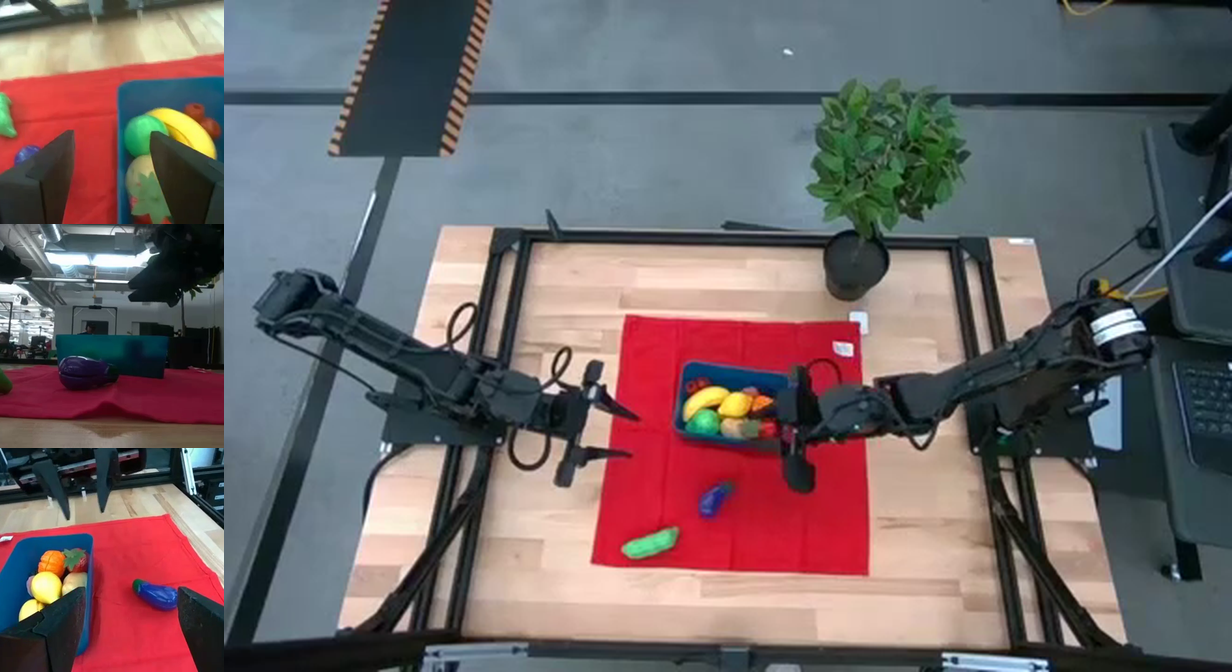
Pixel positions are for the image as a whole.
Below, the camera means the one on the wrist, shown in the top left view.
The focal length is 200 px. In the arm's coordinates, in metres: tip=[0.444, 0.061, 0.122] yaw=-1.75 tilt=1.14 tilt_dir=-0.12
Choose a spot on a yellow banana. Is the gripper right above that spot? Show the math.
Yellow banana: pixel (182, 130)
Spot straight below the gripper: (119, 194)
Offset right in the picture ≈ 0.075 m
Offset up in the picture ≈ 0.076 m
Picture right, in the arm's axes = (cos(yaw), sin(yaw)) = (cos(-1.75), sin(-1.75)) = (-0.178, -0.984)
Picture up, in the arm's axes = (-sin(yaw), cos(yaw)) = (0.984, -0.178)
Move = offset right × picture right + offset up × picture up = 0.075 × (-0.178, -0.984) + 0.076 × (0.984, -0.178) = (0.061, -0.087) m
Target = tip + move = (0.444, 0.061) + (0.061, -0.087) = (0.505, -0.026) m
Distance to move = √(0.061² + (-0.087)²) = 0.106 m
Lined up (within 0.02 m)? 0.106 ≥ 0.02, so no
